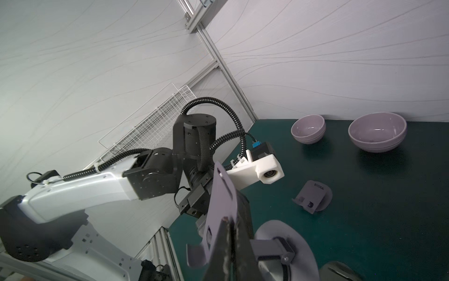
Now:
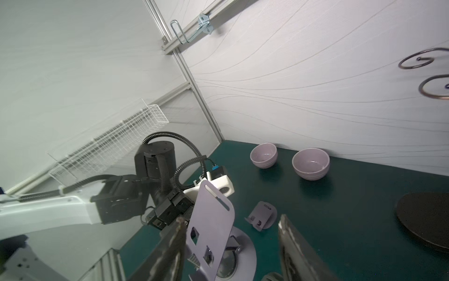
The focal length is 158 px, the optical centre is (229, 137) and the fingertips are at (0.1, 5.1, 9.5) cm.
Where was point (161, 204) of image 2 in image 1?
[194, 190]
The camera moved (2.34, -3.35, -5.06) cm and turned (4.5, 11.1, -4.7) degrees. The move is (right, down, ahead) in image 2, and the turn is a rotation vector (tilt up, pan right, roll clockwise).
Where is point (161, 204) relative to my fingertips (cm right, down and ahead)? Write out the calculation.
In image 1: (194, 190)
Lens distortion: small, but non-square pixels can throw off triangulation
Estimated depth ≈ 25.7 cm
Right of the camera ≈ -11.1 cm
Down from the camera ≈ 10.3 cm
From the fingertips = (right, down, depth) − fingertips = (-11.1, 10.3, 25.7) − (0.1, 5.1, 9.5) = (-11.2, 5.2, 16.2) cm
Is that point where the fingertips would close? no
